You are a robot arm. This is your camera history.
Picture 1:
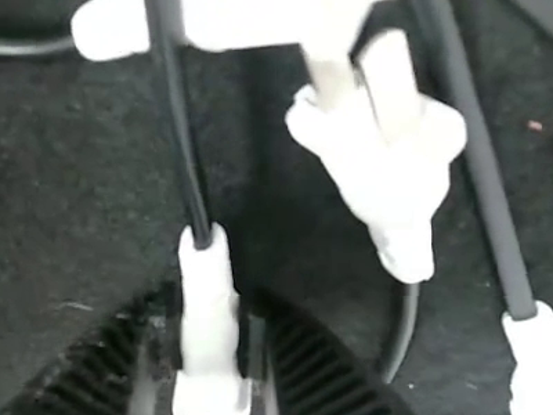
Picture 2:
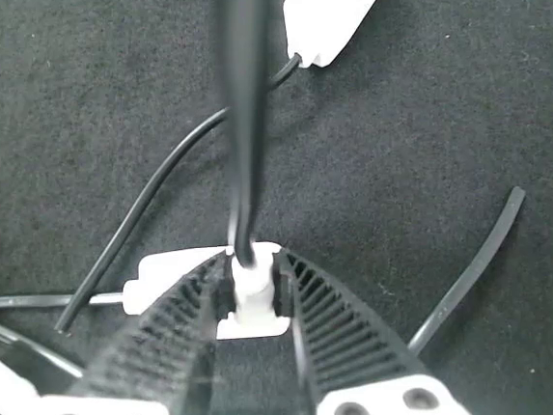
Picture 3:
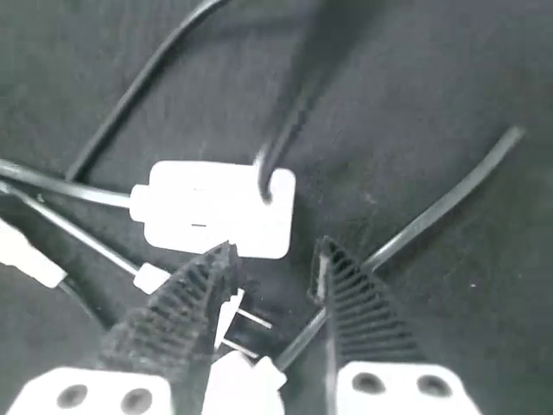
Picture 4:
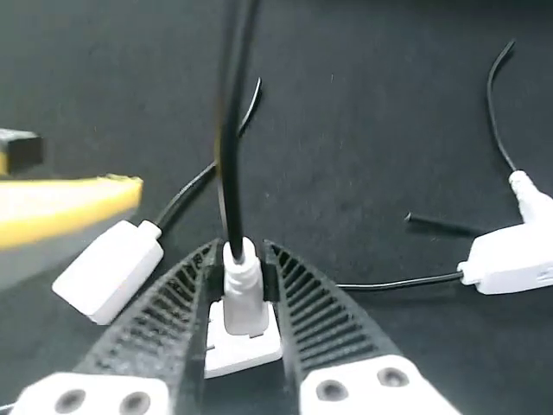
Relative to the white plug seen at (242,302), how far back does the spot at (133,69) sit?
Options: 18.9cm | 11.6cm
18.9cm
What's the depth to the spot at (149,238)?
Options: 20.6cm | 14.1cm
20.6cm
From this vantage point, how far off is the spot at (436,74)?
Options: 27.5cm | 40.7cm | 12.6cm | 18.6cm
27.5cm
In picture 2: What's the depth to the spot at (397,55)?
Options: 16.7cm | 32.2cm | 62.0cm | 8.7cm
16.7cm
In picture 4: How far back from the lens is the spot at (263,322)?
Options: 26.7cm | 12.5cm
12.5cm
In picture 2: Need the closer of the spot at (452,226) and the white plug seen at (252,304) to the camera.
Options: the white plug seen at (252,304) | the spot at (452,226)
the white plug seen at (252,304)
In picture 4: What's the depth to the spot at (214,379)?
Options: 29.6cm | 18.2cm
18.2cm
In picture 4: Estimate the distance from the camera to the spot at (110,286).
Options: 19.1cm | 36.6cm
19.1cm
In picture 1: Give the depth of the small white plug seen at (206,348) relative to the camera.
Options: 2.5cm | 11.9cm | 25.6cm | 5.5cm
11.9cm
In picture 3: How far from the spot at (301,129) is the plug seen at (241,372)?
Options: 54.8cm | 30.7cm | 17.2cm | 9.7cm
9.7cm
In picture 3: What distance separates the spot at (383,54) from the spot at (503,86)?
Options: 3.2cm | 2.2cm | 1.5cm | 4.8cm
4.8cm
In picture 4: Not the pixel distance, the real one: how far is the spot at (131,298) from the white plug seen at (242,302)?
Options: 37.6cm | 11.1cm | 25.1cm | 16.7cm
11.1cm
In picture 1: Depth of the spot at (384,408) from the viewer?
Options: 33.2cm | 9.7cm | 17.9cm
9.7cm
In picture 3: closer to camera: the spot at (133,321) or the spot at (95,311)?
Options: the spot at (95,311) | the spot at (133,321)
the spot at (133,321)
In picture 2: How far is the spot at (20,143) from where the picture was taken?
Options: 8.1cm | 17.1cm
17.1cm
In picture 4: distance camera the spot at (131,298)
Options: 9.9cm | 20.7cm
20.7cm
